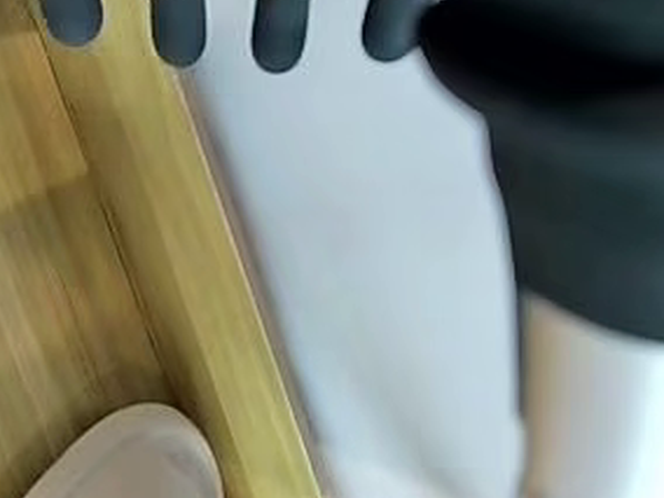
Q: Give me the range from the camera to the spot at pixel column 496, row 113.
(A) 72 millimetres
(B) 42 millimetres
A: (A) 72 millimetres
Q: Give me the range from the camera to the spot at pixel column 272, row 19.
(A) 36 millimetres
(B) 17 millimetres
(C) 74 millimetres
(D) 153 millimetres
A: (D) 153 millimetres
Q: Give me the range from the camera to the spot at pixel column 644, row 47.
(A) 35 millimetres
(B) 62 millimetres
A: (B) 62 millimetres
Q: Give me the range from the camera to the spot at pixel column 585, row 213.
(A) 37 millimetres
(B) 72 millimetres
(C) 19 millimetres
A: (B) 72 millimetres
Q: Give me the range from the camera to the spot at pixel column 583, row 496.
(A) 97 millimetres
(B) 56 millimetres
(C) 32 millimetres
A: (A) 97 millimetres
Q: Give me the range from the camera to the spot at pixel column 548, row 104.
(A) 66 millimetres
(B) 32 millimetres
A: (A) 66 millimetres
